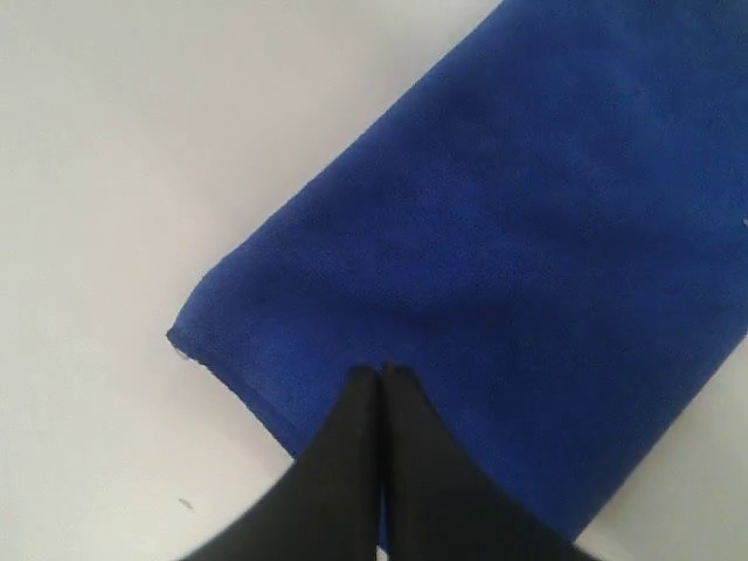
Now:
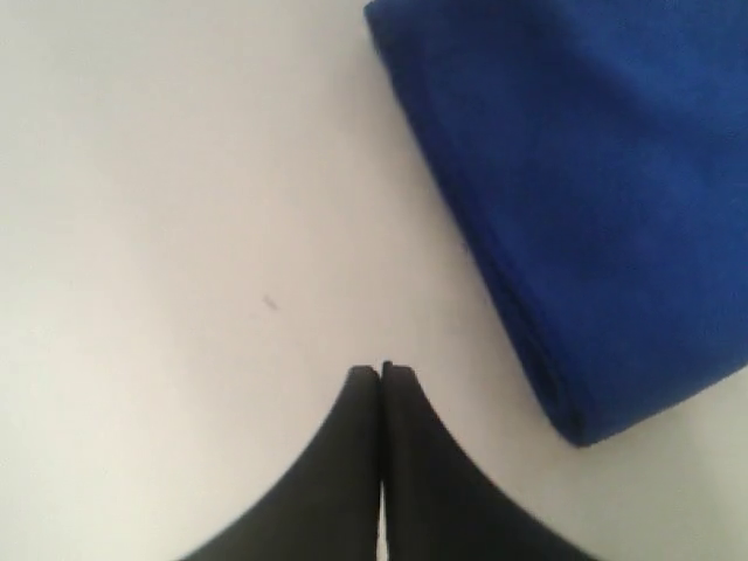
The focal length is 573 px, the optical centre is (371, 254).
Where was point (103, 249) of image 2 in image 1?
[54, 491]
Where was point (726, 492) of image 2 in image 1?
[657, 542]
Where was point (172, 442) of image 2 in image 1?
out of view
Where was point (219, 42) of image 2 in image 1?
[108, 300]
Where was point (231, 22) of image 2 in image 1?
[114, 282]
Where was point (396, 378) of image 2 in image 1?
on the gripper
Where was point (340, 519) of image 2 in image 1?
on the gripper
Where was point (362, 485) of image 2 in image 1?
on the gripper
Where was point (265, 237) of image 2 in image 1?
[174, 439]
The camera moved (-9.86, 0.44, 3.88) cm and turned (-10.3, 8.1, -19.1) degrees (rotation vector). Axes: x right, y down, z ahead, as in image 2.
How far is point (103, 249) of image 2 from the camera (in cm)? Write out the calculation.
In image 1: (54, 491)
Lens distortion: small
With the camera's turn undone = (54, 491) rotated by (10.3, -8.1, 19.1) degrees = (-93, 262)
Disparity in x = -93 − 103 = -196 px
Pixels from centre = -93 − 371 = -464 px
Depth = (focal length × move right − pixels from centre × move ahead) ÷ disparity = (573 × (-9.86) − (-464) × 3.88) ÷ (-196) = (-5649.78 − (-1800.32)) ÷ (-196) = -3849.46 ÷ (-196) = 19.6 cm
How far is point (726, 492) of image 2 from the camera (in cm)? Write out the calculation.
In image 1: (657, 542)
Lens distortion: small
With the camera's turn undone = (657, 542) rotated by (10.3, -8.1, 19.1) degrees = (467, 469)
Disparity in x = 467 − 726 = -259 px
Pixels from centre = 467 − 371 = 96 px
Depth = (focal length × move right − pixels from centre × move ahead) ÷ disparity = (573 × (-9.86) − 96 × 3.88) ÷ (-259) = (-5649.78 − 372.48) ÷ (-259) = -6022.26 ÷ (-259) = 23.3 cm
